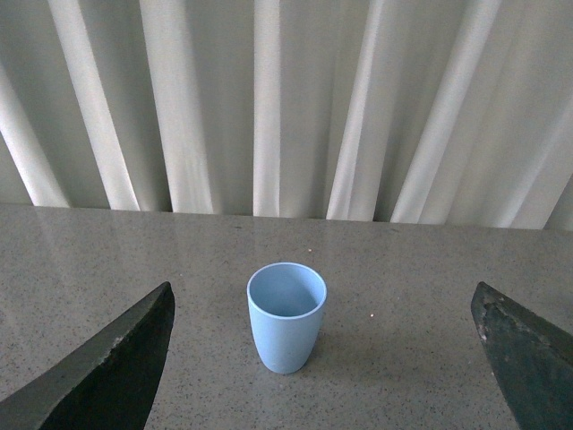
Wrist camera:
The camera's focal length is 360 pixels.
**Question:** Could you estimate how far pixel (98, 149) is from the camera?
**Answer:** 59.2 cm

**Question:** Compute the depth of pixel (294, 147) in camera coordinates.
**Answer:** 57.6 cm

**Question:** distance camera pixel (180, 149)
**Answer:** 58.3 cm

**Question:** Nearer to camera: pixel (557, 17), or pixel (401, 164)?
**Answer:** Pixel (557, 17)

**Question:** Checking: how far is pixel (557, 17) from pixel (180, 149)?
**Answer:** 56.6 cm

